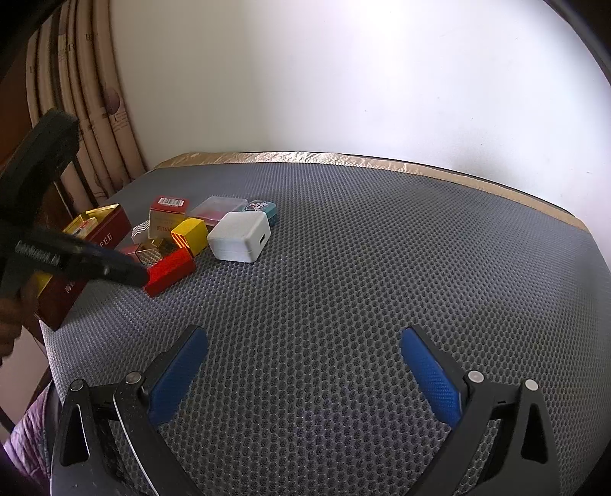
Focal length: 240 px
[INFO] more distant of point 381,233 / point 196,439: point 381,233
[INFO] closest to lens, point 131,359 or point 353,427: point 353,427
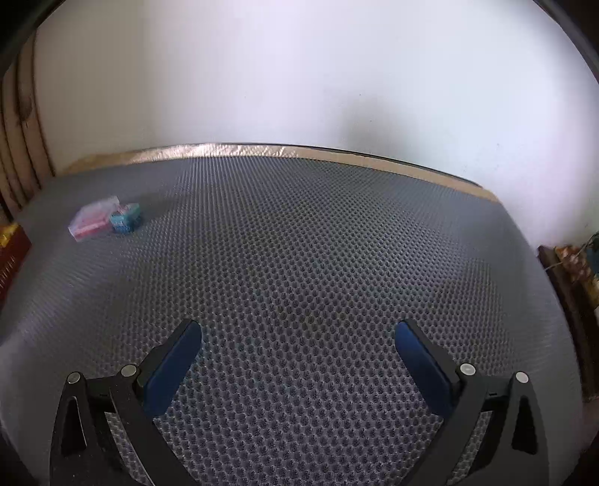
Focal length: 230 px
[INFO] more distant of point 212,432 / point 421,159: point 421,159
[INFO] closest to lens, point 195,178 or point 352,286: point 352,286
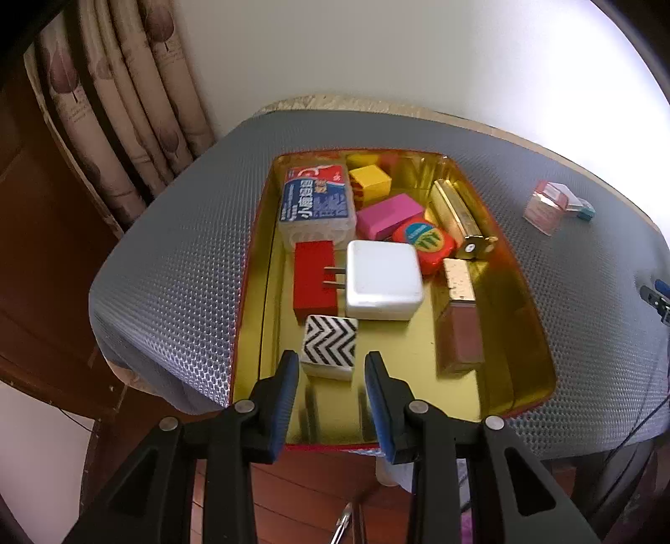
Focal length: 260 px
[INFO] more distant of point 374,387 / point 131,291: point 131,291
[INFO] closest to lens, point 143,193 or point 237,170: point 237,170
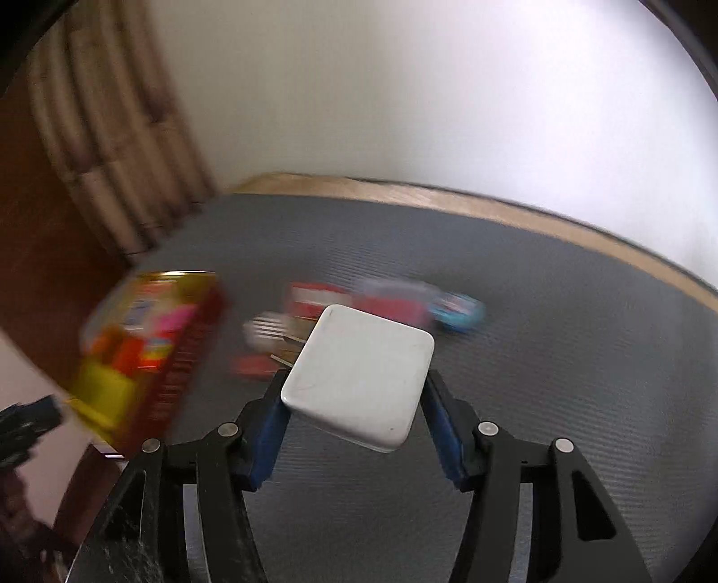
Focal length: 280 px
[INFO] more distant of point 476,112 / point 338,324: point 476,112
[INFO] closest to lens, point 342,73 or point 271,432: point 271,432
